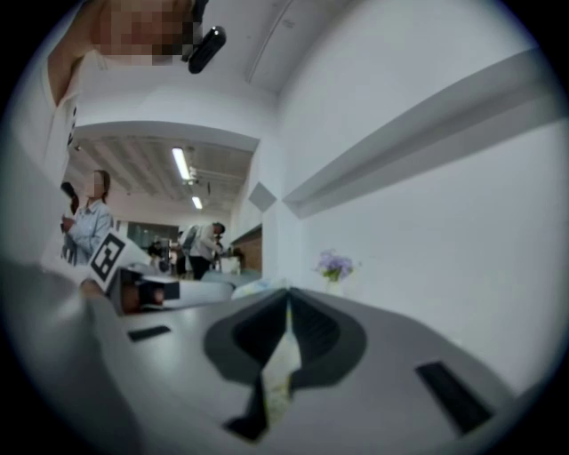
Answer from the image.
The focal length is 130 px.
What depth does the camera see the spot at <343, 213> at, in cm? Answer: about 68.2cm
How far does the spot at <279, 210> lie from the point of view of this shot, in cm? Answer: about 101.2cm
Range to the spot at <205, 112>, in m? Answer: about 0.921m
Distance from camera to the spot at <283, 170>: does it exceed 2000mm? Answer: no
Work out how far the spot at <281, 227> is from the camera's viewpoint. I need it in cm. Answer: about 98.8cm
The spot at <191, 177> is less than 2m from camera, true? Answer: no
